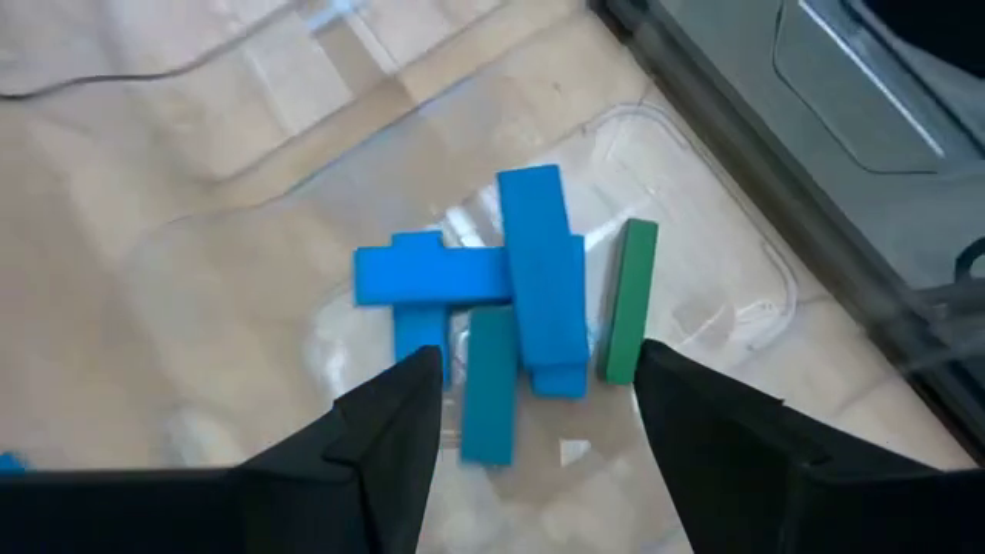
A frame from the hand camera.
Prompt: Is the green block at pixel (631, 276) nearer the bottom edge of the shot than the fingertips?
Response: No

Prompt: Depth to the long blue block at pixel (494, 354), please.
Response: 9 in

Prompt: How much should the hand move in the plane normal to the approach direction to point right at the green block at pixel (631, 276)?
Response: 2 in to the right, then 1 in down

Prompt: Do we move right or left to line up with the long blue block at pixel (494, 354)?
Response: Left

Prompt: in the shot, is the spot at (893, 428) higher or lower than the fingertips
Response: Lower

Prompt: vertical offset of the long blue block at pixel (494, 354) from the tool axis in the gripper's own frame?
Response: 2 in down

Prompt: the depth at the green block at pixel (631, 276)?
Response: 9 in

